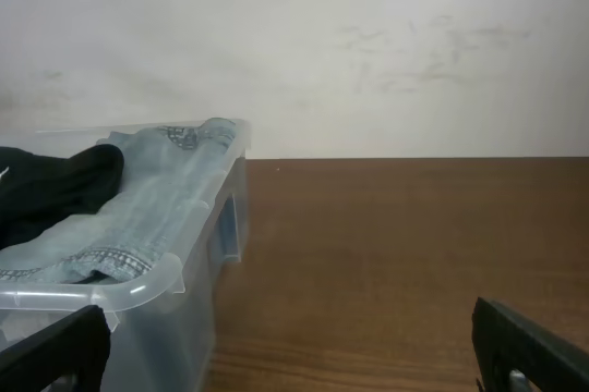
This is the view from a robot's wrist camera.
How far in the gripper's pointing direction does the black garment seen at (6, 196) lie beyond the fingertips? Answer: 182 mm
Robot, how far are your fingertips from the denim seen at (149, 207)? Answer: 193 mm
Give the lateral move that would center the gripper on the black garment seen at (6, 196). Answer: left: 217 mm
